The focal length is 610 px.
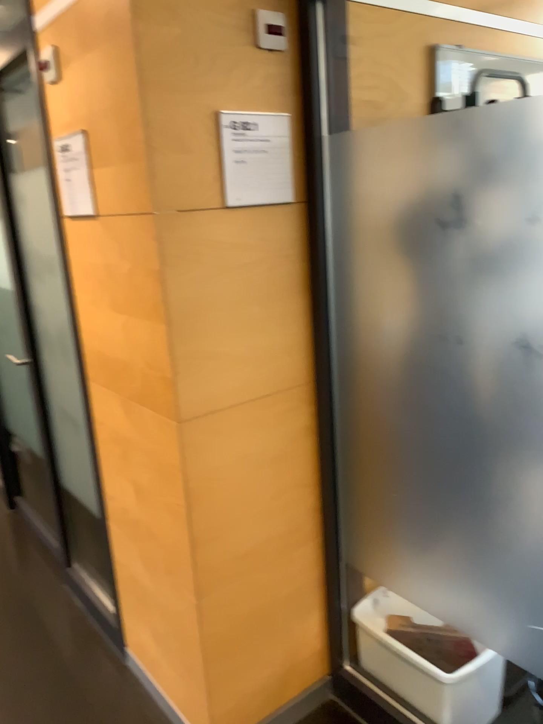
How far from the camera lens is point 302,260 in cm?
162

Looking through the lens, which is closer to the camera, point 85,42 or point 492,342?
point 492,342

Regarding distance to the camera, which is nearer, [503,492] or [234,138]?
[503,492]

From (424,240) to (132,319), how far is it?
77 centimetres

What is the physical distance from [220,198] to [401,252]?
1.52 ft

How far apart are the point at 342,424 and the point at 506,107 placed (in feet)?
2.99

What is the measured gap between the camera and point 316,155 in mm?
1581

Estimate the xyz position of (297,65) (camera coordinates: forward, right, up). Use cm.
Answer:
(154, 7, 74)

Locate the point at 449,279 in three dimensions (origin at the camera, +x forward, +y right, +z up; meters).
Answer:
(1.33, 0.39, 0.16)

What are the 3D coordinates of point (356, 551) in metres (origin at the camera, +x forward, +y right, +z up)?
(1.83, 0.26, -0.59)

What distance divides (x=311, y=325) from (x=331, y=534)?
672 mm

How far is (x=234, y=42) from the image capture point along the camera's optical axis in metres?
1.41

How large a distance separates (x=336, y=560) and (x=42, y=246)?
1.56 metres

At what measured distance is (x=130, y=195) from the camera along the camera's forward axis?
147cm

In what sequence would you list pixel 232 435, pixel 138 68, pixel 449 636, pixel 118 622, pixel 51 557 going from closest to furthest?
pixel 138 68, pixel 232 435, pixel 449 636, pixel 118 622, pixel 51 557

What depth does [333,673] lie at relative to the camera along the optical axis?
201cm

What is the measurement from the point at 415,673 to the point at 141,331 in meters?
1.24

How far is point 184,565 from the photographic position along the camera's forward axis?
5.56 feet

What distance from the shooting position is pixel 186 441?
1537mm

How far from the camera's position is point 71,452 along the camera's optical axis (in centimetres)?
221

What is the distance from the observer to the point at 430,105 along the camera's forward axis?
176 centimetres

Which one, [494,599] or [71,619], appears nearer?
[494,599]

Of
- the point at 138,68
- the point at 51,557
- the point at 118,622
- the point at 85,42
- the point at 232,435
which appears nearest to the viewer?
the point at 138,68
